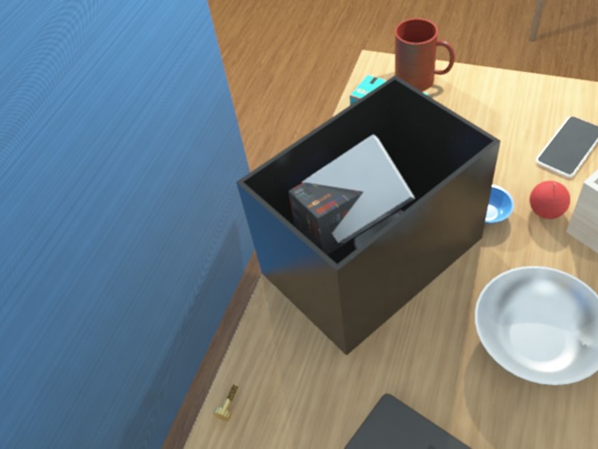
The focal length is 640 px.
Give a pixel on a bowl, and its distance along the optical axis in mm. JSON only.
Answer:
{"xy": [544, 325], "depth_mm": 912}

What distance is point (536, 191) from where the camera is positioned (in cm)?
100.9

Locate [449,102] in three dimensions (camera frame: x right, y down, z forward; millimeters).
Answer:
(292, -237, 1228)

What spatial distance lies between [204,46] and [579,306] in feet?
3.16

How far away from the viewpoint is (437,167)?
3.275ft

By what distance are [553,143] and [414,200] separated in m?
0.28

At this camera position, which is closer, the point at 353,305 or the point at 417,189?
the point at 353,305

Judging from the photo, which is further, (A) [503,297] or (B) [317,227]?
(A) [503,297]

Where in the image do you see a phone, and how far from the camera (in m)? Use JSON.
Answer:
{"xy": [569, 146], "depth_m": 1.113}

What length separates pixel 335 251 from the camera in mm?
1036

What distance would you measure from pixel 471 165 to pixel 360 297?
8.95 inches

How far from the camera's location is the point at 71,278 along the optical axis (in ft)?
3.79

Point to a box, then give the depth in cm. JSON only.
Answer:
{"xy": [368, 179], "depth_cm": 85.1}

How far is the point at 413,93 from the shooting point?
0.94m

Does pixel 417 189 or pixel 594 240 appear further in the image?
pixel 417 189

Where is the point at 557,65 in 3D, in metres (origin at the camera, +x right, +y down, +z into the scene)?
(0.978, -0.601, 2.380)

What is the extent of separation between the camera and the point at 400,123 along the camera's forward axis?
3.305ft

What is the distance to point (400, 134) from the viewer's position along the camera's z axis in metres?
1.03

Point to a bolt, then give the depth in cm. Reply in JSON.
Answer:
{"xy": [223, 411], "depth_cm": 87.0}

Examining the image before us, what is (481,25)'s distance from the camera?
2.58 metres

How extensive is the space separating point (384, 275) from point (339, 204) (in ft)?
0.37
